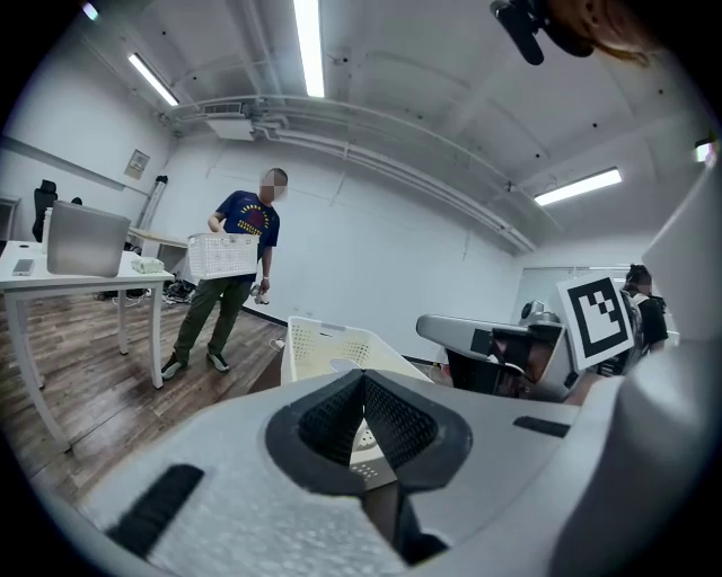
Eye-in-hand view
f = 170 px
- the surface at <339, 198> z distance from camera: 97.7 in.
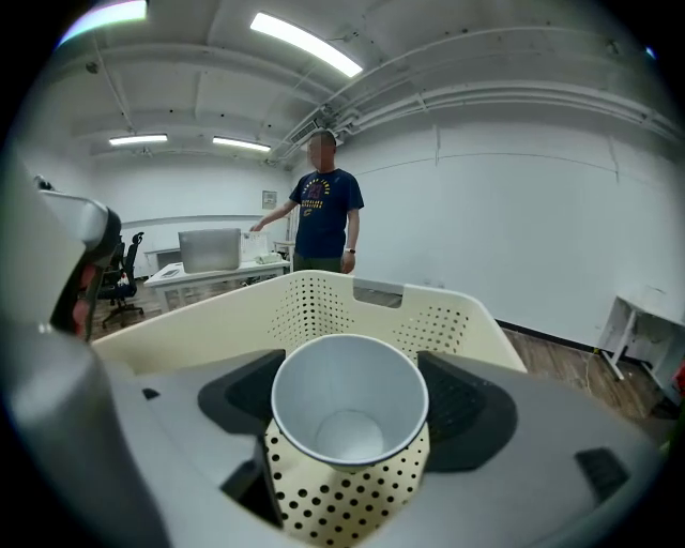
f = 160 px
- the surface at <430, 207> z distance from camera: 78.5 in.
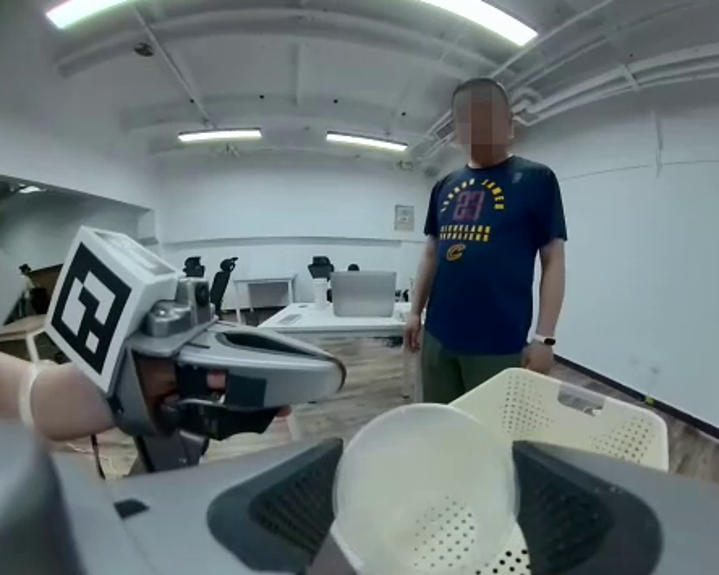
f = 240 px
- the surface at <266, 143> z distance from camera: 164.5 in.
